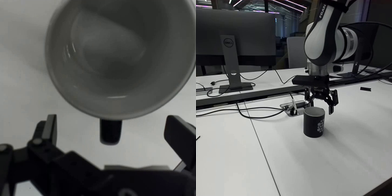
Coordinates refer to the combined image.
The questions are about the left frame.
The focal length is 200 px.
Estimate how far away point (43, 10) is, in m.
0.202
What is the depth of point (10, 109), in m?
0.249
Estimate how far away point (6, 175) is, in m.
0.087
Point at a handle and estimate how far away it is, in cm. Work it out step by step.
Position in the image: (110, 133)
Opposite edges: (99, 131), (120, 133)
Apparent span = sqrt((120 - 99)**2 + (133 - 131)**2) = 21 px
True span ~ 1.8 cm
Depth = focal length * true span / apparent span = 200 * 1.8 / 21 = 17.1 cm
